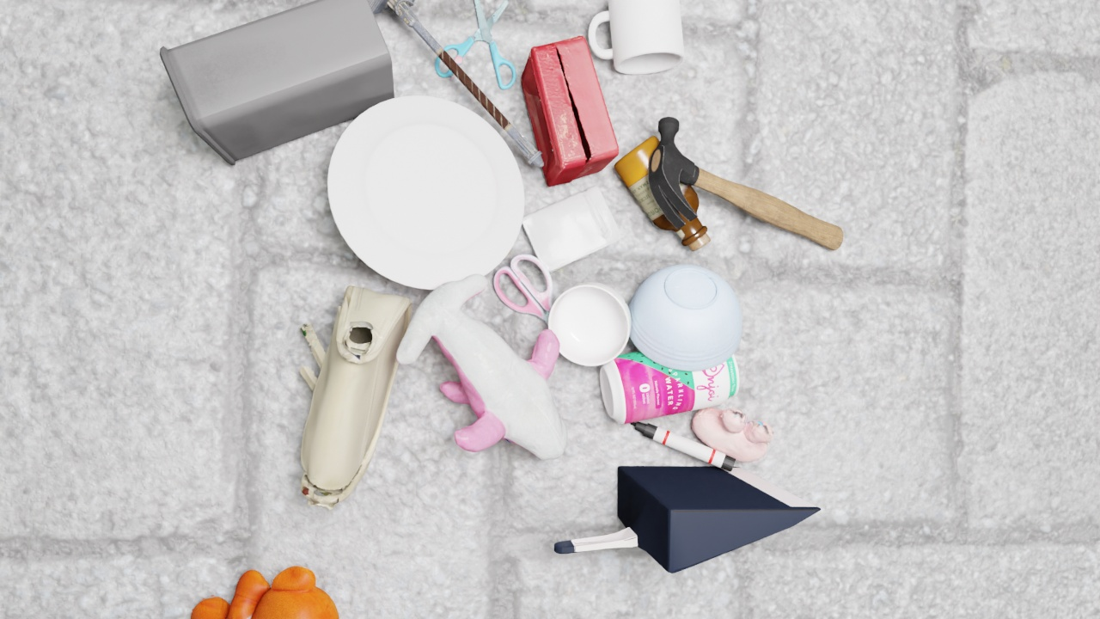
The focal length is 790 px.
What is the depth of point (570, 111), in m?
0.946
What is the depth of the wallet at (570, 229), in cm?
103.8
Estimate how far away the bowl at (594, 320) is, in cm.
100.1
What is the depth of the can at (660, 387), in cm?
102.4
